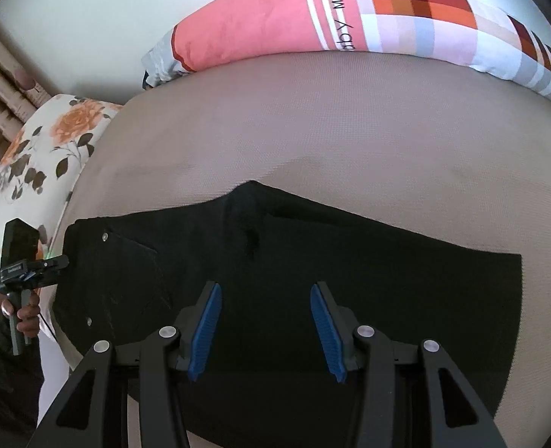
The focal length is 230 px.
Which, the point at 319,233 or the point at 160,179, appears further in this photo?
the point at 160,179

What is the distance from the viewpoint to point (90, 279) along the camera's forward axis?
0.219m

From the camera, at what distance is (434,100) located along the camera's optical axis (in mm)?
219

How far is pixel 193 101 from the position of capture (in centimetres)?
35.3

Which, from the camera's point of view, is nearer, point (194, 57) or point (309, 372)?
point (309, 372)

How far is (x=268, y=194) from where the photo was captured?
197 mm

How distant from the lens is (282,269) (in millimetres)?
185

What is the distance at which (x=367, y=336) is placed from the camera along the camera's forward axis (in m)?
0.073

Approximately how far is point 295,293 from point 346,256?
0.161 ft

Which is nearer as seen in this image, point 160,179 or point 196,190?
point 196,190

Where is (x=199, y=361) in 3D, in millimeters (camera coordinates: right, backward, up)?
(-27, -69, -49)

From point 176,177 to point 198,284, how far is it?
151 millimetres

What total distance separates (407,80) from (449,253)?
0.823 ft

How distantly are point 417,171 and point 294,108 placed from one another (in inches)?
6.58

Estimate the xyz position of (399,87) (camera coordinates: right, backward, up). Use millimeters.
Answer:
(170, -242, 184)

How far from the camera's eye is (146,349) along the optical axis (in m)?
0.063

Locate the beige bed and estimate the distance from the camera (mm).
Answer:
[342,121], 240 mm

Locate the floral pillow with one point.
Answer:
[40,152]

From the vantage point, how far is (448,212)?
6.61 inches
